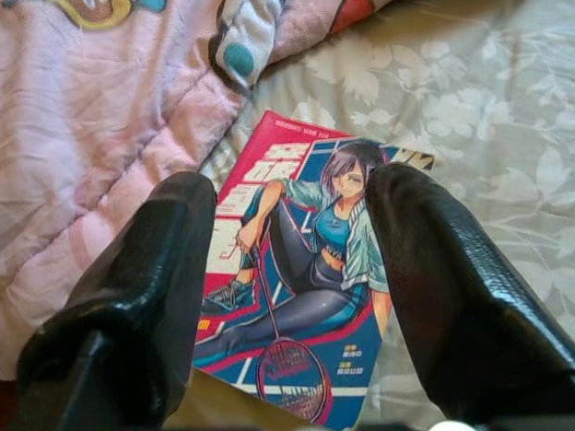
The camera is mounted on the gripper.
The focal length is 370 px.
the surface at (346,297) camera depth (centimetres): 23.4
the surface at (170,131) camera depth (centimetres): 27.8
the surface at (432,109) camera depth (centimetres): 31.5
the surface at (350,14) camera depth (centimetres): 34.1
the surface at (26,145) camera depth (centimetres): 24.3
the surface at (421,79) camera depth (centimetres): 33.0
